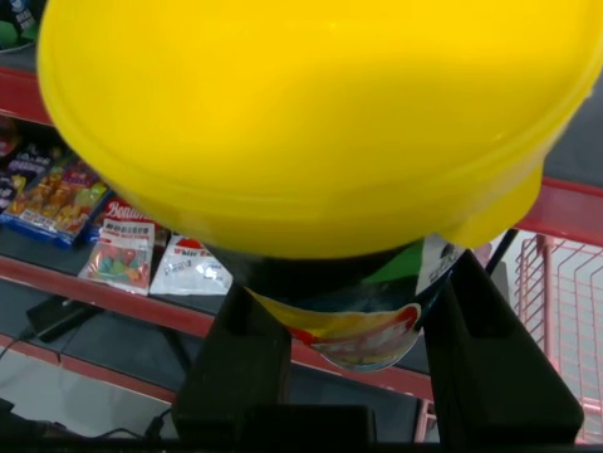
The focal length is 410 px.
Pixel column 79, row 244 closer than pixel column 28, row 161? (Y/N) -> Y
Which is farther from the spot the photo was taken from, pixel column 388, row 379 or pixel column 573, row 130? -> Pixel column 388, row 379
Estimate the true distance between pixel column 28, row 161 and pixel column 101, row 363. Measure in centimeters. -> 49.9 centimeters
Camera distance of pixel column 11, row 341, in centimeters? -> 105.5 centimeters
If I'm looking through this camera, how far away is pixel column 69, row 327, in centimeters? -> 106.8 centimeters
